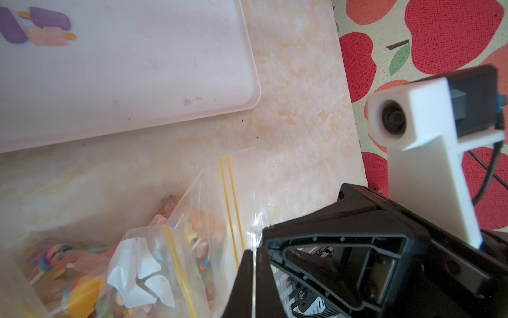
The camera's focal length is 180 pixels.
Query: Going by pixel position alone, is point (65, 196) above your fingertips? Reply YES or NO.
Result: YES
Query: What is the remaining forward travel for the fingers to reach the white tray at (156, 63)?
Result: Approximately 19.2 cm
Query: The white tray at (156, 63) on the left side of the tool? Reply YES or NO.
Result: YES
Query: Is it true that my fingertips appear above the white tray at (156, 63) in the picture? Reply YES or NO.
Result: NO
